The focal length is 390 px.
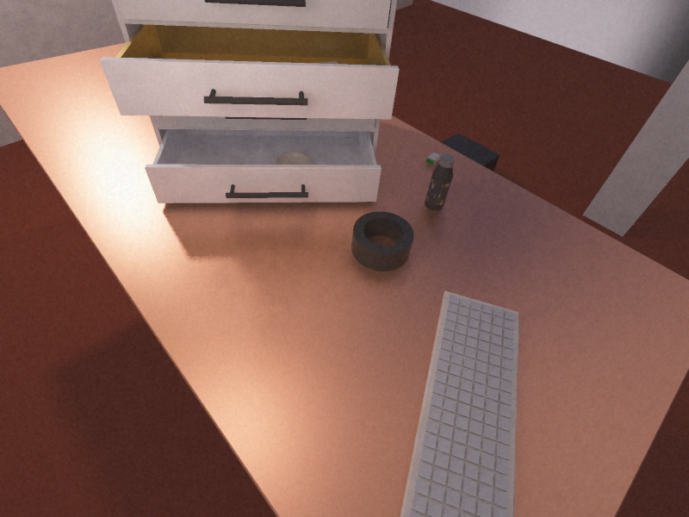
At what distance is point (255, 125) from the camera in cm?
82.8

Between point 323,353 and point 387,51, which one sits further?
point 387,51

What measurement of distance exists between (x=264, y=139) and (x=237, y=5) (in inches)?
13.78

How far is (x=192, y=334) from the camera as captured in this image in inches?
24.36

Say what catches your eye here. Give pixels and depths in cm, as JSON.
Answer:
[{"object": "bottle", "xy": [440, 183], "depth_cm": 80.7}, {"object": "keyboard", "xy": [468, 415], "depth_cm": 54.2}]

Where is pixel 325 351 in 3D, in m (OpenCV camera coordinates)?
(-0.029, 0.147, 0.613)

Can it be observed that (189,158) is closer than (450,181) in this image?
No

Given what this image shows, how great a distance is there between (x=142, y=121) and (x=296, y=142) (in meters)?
0.423

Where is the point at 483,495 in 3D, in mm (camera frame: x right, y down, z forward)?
(171, 290, 478)

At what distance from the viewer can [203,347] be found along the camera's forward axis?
23.82 inches

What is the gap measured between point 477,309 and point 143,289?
0.576 meters

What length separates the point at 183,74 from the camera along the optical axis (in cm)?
60.7

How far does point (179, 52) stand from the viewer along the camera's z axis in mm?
824

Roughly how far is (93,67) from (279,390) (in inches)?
48.88

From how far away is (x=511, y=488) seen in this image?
0.487m

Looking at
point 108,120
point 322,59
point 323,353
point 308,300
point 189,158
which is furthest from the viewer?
point 108,120

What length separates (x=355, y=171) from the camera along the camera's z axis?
2.582ft

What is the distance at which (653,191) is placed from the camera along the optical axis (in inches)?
79.56
